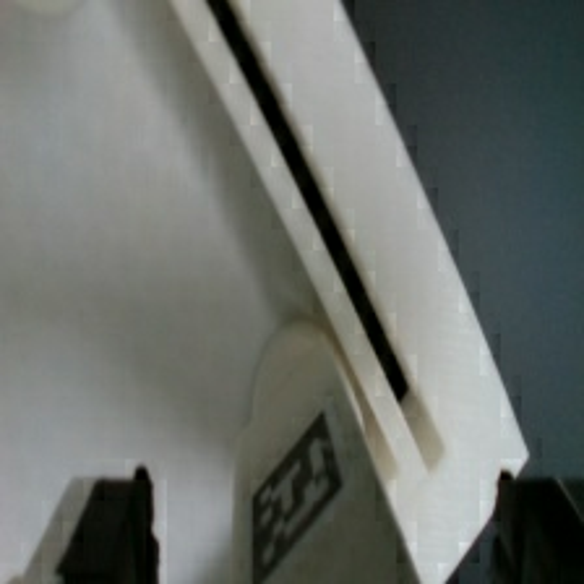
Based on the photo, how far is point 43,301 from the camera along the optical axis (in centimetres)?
13.1

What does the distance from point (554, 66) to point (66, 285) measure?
168 millimetres

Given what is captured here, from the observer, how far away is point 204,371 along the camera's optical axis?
13.7cm

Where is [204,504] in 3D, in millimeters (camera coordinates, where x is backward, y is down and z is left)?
(-142, 42, 31)

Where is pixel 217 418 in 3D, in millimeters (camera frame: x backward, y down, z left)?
(-139, 25, 27)

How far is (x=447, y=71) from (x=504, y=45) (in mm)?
21

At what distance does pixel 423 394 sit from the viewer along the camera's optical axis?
12.2cm

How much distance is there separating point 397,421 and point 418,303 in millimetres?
20

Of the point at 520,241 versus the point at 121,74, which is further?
the point at 520,241

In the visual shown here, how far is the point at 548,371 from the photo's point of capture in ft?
0.506

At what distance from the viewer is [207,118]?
5.12 inches

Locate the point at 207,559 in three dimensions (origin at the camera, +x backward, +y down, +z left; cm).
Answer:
(-14.4, 5.3, 3.1)

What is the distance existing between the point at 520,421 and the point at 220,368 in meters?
0.112

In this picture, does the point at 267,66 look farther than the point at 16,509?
No

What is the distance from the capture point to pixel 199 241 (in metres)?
0.133

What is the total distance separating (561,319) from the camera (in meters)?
0.153

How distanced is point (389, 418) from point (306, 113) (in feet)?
0.182

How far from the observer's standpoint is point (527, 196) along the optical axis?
14.7 centimetres

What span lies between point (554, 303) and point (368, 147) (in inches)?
3.41

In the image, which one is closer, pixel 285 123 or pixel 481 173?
pixel 285 123

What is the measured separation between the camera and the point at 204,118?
13.0 cm
